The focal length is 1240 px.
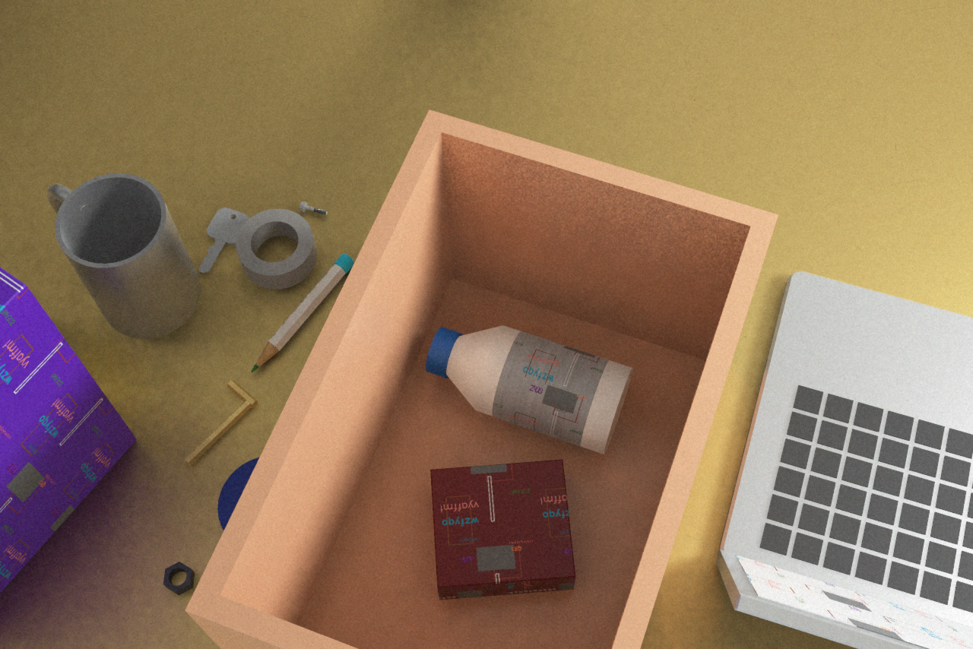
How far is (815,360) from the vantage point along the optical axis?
0.80 meters

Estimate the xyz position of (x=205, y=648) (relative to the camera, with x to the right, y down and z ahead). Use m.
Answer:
(-0.165, 0.190, 0.730)

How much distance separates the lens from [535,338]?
0.76m

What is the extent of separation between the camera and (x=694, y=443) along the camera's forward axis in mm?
602

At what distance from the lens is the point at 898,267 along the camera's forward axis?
83.9 cm

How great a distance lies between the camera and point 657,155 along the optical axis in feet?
2.90

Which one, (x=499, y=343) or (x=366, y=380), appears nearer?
(x=366, y=380)

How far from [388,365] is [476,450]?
8.4 centimetres

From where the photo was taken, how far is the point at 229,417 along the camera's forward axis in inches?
31.12

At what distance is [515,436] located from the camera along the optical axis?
2.574 ft

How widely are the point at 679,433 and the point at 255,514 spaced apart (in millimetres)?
303

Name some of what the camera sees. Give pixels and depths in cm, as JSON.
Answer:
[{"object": "nut", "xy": [175, 570], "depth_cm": 74.6}, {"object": "pencil", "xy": [305, 308], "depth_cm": 82.0}]

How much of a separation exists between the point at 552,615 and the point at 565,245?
22.0 centimetres

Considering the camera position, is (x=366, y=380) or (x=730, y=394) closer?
(x=366, y=380)

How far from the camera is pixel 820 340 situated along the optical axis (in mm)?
802

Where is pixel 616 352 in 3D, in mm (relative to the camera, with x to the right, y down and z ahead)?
(84, 19, 810)

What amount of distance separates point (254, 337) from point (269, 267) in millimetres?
47

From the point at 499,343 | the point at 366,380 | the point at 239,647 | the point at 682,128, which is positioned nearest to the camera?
the point at 239,647
